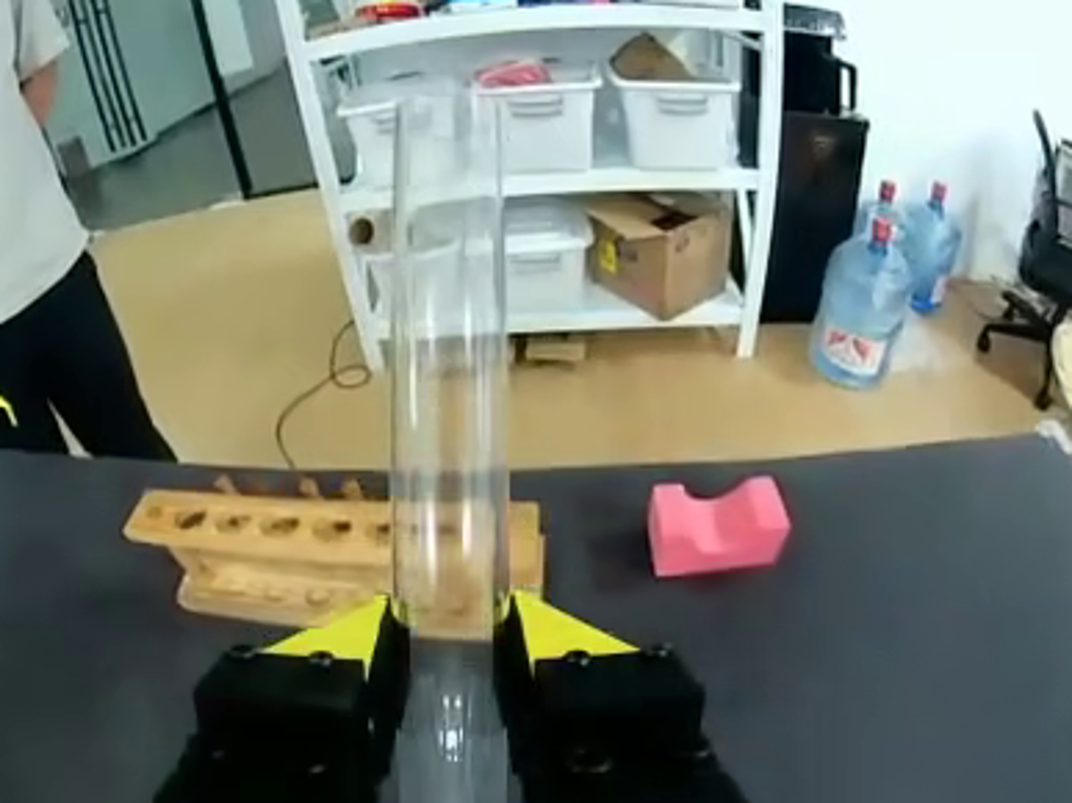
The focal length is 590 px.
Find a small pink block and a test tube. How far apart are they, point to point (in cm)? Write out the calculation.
Small pink block: at (738, 530), depth: about 32.0 cm
Test tube: at (447, 269), depth: about 11.5 cm
Offset in the image plane: about 19.9 cm
Depth offset = 32.0 - 11.5 = 20.5 cm
Distance = sqrt(offset in the image plane^2 + depth offset^2) = sqrt(19.9^2 + 20.5^2) = 28.6 cm
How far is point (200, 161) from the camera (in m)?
3.238
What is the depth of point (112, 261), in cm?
299.7
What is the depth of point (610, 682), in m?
0.078
